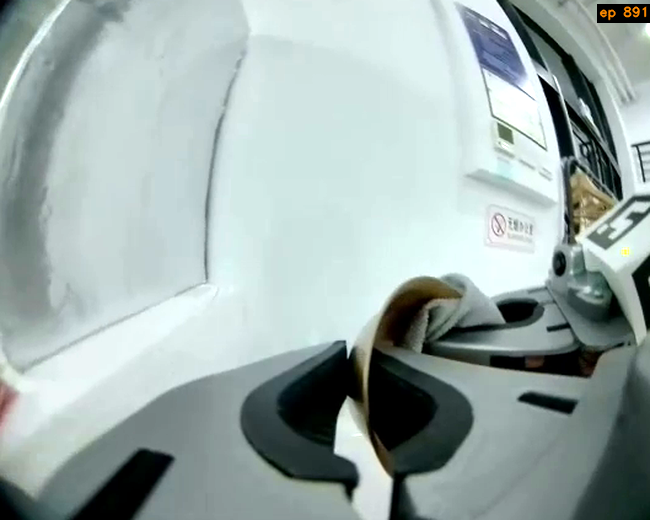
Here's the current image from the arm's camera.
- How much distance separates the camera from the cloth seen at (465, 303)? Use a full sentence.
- The picture puts the cloth seen at (465, 303) at a depth of 9.3 centimetres.
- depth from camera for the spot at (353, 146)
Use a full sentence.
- Looking through the camera, the spot at (353, 146) is about 35.5 centimetres away.
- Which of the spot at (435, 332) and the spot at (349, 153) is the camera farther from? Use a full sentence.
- Between the spot at (435, 332) and the spot at (349, 153), the greater distance from the camera belongs to the spot at (349, 153).
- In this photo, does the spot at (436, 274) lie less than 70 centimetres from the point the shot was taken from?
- yes
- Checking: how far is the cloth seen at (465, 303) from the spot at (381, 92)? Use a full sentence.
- The cloth seen at (465, 303) and the spot at (381, 92) are 49.9 centimetres apart.
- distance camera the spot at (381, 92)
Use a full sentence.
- Looking through the camera, the spot at (381, 92) is about 33.9 centimetres away.
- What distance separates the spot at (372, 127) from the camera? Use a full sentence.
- The z-distance from the camera to the spot at (372, 127) is 35.1 centimetres.
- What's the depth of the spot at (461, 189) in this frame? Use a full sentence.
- The spot at (461, 189) lies at roughly 37.1 centimetres from the camera.
